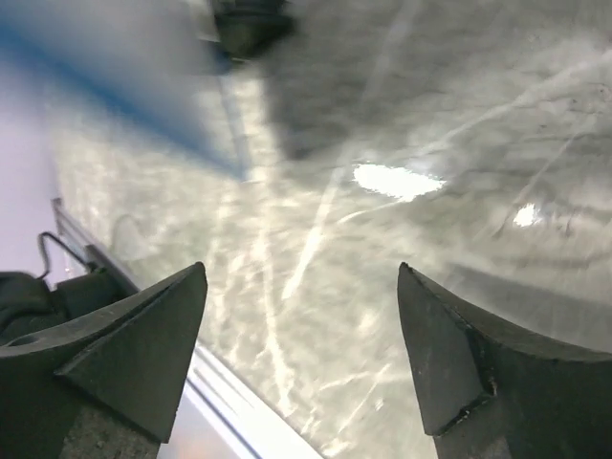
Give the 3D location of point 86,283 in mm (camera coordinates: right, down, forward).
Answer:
(-295, 73, 484)

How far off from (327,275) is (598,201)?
0.13 meters

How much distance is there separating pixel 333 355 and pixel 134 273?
1.103ft

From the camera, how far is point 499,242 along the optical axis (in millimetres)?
137

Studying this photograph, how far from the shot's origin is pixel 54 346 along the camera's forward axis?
6.9cm

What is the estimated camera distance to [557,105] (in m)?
0.12

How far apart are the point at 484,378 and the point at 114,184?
45.8cm

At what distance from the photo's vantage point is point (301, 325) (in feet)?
0.78

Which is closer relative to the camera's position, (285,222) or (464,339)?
(464,339)

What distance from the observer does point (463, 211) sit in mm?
144

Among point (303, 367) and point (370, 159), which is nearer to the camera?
point (370, 159)

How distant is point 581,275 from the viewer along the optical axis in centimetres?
12.1

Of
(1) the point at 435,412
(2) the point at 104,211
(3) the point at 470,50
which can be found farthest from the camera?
(2) the point at 104,211

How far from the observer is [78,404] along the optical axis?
76 mm

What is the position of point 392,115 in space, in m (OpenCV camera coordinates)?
(0.033, -0.047, 0.156)

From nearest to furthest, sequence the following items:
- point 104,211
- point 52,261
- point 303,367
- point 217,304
point 303,367, point 217,304, point 104,211, point 52,261

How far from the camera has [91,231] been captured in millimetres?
567

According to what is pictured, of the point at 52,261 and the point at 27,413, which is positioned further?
the point at 52,261

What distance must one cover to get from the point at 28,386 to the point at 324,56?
0.16 metres

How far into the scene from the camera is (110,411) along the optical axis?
0.09 m

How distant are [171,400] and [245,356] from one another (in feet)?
0.62

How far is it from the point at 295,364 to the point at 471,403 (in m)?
0.18

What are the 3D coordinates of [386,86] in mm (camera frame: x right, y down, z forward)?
(30, -58, 155)
